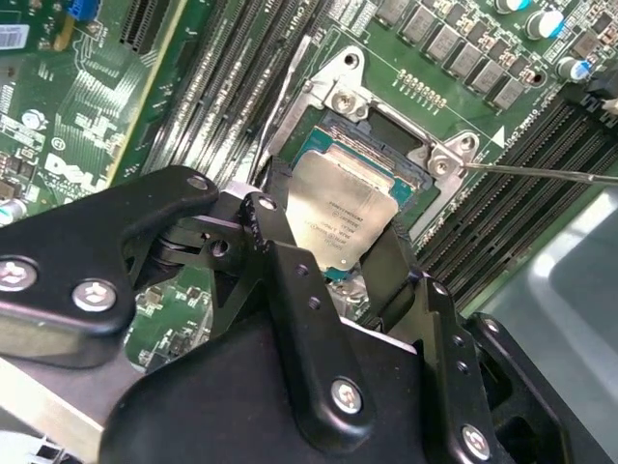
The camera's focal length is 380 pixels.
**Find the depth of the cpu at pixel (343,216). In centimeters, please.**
15.0

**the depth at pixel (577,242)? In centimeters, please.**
16.7

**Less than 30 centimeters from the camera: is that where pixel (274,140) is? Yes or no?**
yes

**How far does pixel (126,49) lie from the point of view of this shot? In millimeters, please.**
138

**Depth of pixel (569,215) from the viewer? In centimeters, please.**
16.7

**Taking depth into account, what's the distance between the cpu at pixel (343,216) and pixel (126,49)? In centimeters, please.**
10.1

